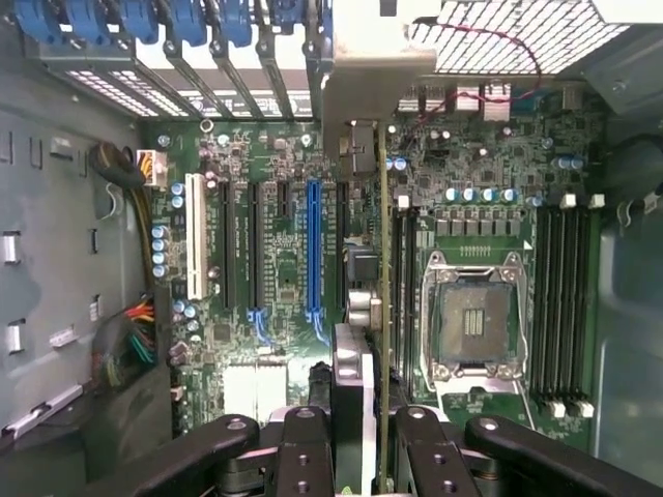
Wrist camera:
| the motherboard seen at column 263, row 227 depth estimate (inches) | 11.4 |
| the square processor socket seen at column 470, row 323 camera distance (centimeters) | 29.4 |
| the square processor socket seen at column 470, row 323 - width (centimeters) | 5.5 |
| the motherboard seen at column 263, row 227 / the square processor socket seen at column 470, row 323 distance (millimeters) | 164 |
